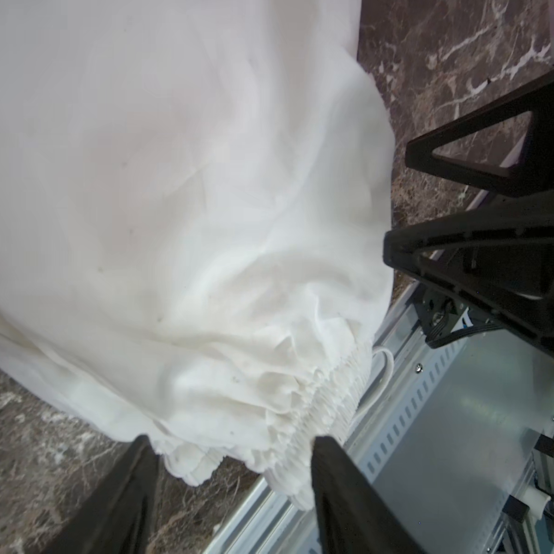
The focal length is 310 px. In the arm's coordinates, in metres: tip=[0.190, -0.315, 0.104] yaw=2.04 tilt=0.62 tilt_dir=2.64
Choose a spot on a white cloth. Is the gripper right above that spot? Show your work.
White cloth: pixel (114, 174)
Spot straight below the gripper: (153, 351)
Offset right in the picture: about -0.021 m
Offset up in the picture: about 0.086 m
Picture right, in the arm's axes = (cos(yaw), sin(yaw)) = (cos(2.04), sin(2.04)) = (-0.452, 0.892)
Picture up, in the arm's axes = (-sin(yaw), cos(yaw)) = (-0.892, -0.452)
Move = offset right * picture right + offset up * picture up = -0.021 * (-0.452, 0.892) + 0.086 * (-0.892, -0.452) = (-0.067, -0.058) m
Goal = tip + move = (0.190, -0.315) + (-0.067, -0.058) = (0.123, -0.373) m
Length of the move = sqrt((-0.067)^2 + (-0.058)^2) = 0.089 m
Lined up (within 0.02 m)? 0.089 >= 0.02, so no
